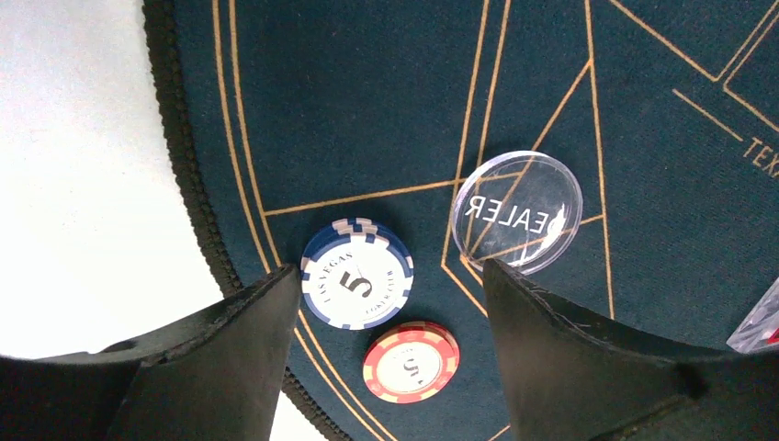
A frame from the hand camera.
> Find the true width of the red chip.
~4.2 centimetres
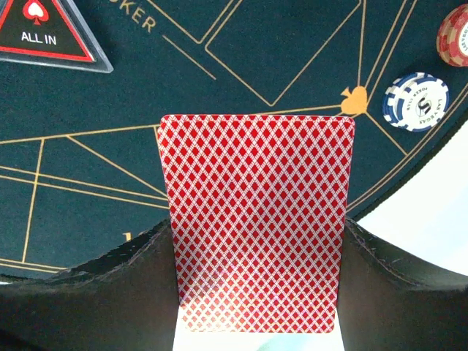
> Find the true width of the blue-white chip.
~4.9 centimetres
